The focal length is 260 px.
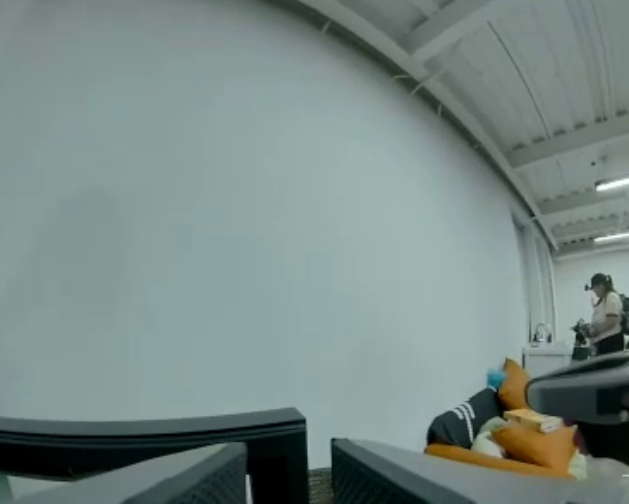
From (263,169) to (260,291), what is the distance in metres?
0.392

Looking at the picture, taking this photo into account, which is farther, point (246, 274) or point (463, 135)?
point (463, 135)

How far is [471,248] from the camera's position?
166.5 cm

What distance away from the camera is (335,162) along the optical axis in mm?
1035

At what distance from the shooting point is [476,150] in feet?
7.954

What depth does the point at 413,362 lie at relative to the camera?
39.21 inches

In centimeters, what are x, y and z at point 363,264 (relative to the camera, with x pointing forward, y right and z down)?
(96.4, 18.1, 4.2)

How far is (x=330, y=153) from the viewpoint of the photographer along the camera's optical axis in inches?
40.63

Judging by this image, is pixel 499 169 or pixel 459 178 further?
pixel 499 169

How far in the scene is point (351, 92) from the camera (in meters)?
1.292

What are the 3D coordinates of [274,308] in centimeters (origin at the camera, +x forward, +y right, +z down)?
(70.0, -11.1, 15.6)

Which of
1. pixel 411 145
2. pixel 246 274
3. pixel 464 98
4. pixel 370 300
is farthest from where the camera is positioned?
pixel 464 98

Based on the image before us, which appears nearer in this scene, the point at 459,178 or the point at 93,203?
the point at 93,203

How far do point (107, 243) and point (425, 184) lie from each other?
4.918ft

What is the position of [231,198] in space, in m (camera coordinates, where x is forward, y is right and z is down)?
(0.721, -0.232, -0.156)

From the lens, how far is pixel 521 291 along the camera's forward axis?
92.74 inches

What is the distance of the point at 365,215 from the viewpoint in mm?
1045

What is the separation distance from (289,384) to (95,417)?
503 mm

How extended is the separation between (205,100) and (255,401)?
0.922 metres

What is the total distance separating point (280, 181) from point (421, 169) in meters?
1.004

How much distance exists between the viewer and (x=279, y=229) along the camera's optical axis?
2.580 ft

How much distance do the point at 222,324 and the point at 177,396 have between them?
0.209 metres

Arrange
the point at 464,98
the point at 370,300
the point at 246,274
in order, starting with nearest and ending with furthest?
1. the point at 246,274
2. the point at 370,300
3. the point at 464,98
